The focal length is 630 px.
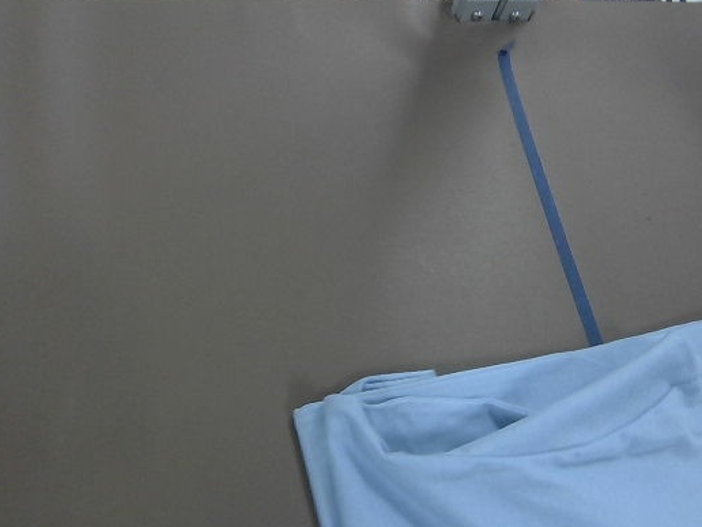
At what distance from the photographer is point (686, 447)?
0.395 meters

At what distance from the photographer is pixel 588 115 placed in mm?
502

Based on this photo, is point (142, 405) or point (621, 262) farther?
point (621, 262)

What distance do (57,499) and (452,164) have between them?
12.99 inches

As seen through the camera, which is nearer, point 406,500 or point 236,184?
point 406,500

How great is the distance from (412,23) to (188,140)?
208mm

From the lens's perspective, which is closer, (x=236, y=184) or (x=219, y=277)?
(x=219, y=277)

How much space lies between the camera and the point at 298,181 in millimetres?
435

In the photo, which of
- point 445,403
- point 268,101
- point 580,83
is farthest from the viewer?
point 580,83

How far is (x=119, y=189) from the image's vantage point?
41.0 centimetres

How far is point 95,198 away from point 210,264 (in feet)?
0.284

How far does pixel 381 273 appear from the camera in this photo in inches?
16.34

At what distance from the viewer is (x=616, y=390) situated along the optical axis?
1.327 ft

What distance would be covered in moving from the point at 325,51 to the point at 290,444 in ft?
0.966

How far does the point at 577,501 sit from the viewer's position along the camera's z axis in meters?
0.370

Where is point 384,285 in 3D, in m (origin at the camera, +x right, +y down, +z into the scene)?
(0.022, 0.014, 0.412)

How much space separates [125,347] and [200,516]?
10.6 centimetres

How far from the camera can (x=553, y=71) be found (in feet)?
1.690

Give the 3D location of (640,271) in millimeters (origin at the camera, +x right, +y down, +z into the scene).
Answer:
(202, 6, 448)

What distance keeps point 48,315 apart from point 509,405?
0.925 ft

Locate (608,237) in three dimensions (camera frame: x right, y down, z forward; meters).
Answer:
(0.183, -0.018, 0.456)

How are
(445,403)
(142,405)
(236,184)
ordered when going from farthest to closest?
1. (236,184)
2. (445,403)
3. (142,405)

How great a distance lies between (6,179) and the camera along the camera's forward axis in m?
0.400
